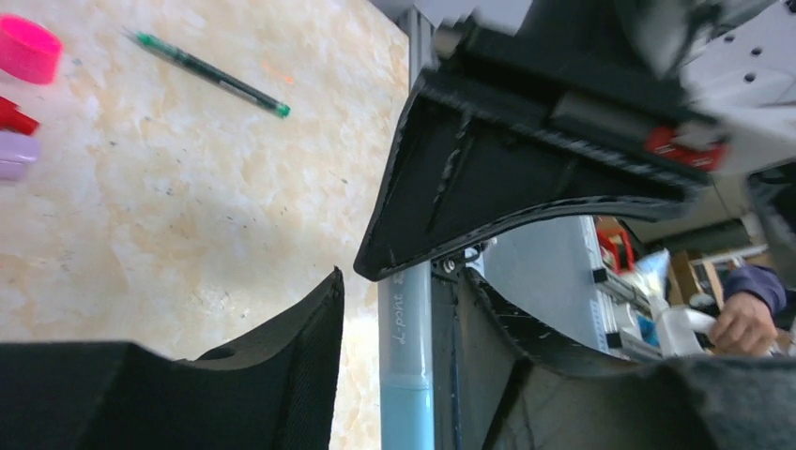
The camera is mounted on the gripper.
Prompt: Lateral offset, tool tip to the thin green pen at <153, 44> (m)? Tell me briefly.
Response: 0.175 meters left, approximately.

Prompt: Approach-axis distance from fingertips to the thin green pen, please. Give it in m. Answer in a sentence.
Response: The thin green pen is 0.193 meters ahead.

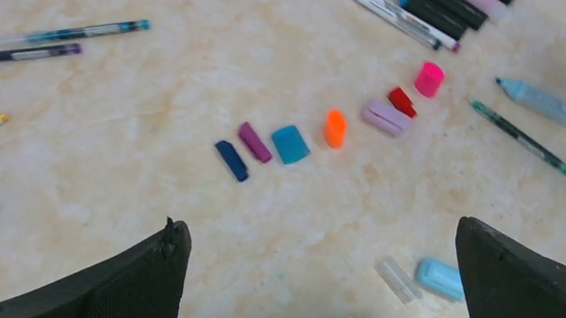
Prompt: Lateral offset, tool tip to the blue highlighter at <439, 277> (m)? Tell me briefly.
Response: 0.093 meters right, approximately.

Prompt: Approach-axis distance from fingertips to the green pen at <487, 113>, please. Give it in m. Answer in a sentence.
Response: The green pen is 0.254 meters ahead.

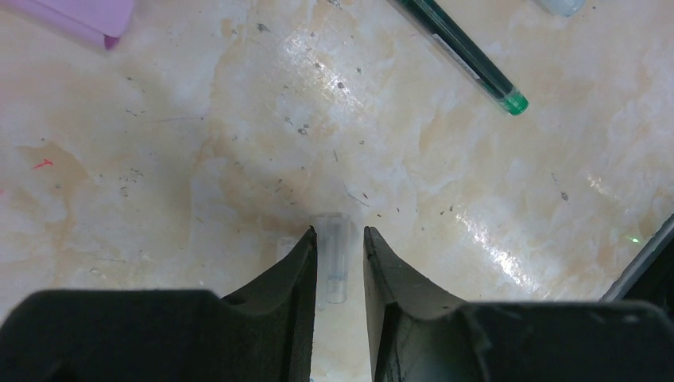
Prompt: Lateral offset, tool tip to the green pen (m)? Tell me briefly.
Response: 0.047 meters right, approximately.

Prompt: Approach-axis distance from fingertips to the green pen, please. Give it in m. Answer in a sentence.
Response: The green pen is 0.061 meters ahead.

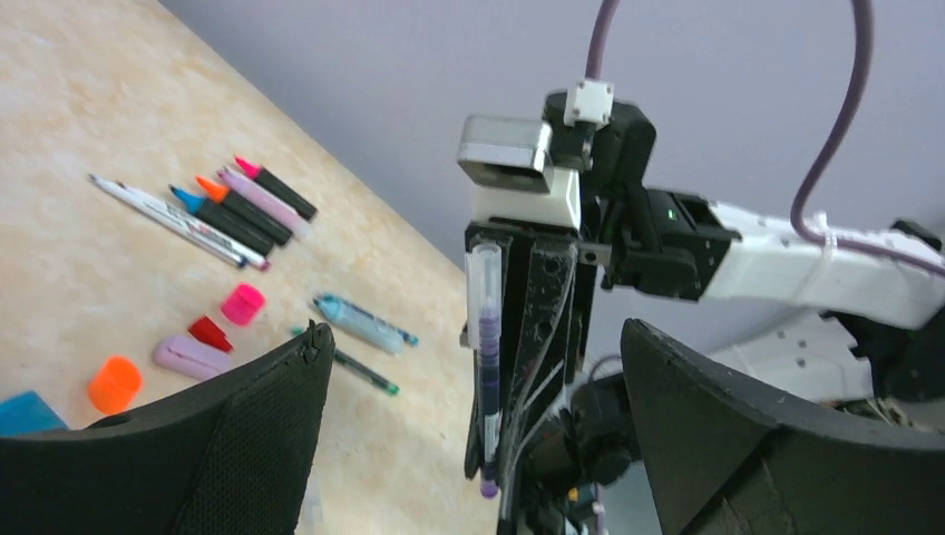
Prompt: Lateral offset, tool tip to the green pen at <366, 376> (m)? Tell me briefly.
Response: 0.109 meters left, approximately.

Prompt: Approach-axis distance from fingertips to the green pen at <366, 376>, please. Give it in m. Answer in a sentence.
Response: The green pen at <366, 376> is 0.135 meters ahead.

